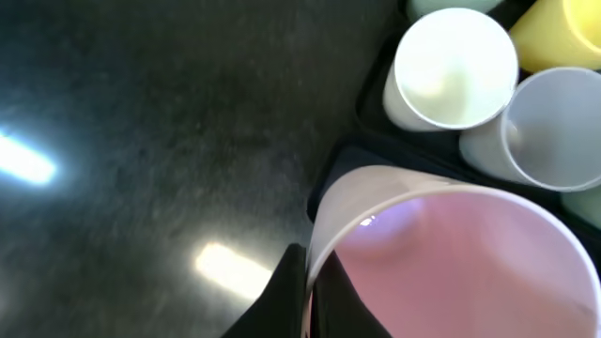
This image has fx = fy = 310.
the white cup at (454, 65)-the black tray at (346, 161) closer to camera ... the white cup
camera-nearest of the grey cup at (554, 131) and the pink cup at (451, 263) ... the pink cup
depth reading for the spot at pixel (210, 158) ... 28.2 cm
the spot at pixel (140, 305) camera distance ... 27.3 cm
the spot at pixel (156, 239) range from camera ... 27.7 cm
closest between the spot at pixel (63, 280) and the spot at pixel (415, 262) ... the spot at pixel (415, 262)
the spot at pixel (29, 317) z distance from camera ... 27.4 cm
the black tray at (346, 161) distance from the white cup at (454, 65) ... 11.1 cm
